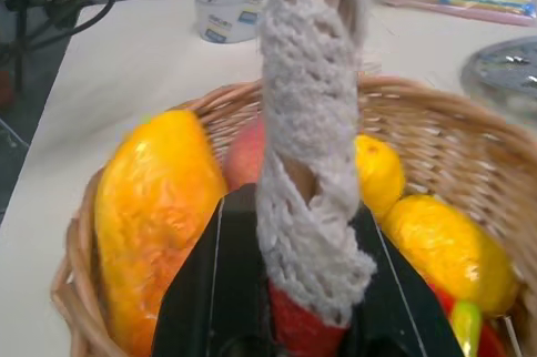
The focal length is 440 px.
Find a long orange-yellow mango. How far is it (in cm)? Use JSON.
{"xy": [152, 215], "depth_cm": 16.0}
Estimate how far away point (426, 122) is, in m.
0.258
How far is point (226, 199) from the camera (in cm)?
7.9
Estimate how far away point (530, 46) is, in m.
0.430
